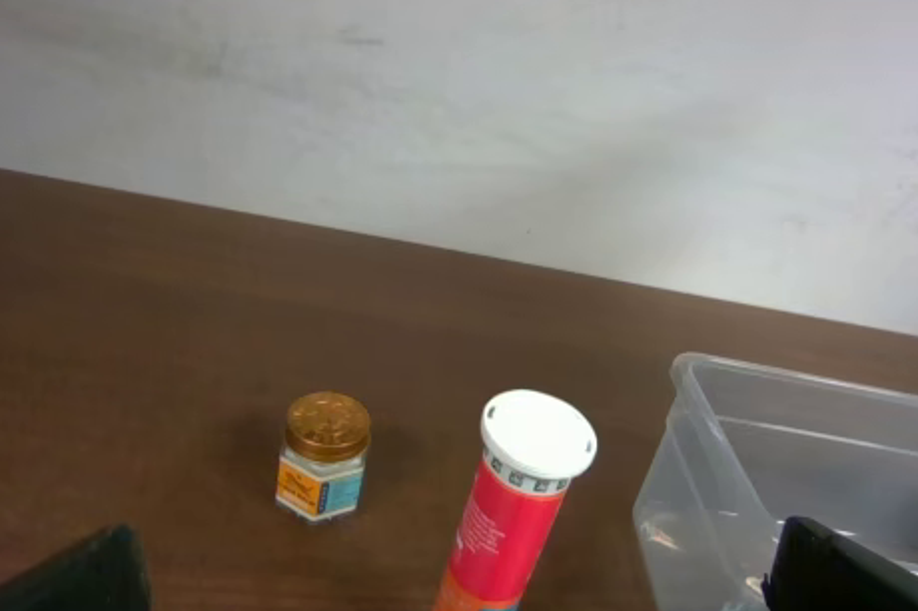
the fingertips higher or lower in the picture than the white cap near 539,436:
lower
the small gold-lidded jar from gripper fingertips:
21.6 centimeters
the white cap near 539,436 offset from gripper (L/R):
2.2 centimeters to the right
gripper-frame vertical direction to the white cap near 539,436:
down
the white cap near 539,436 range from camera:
18.1 centimeters
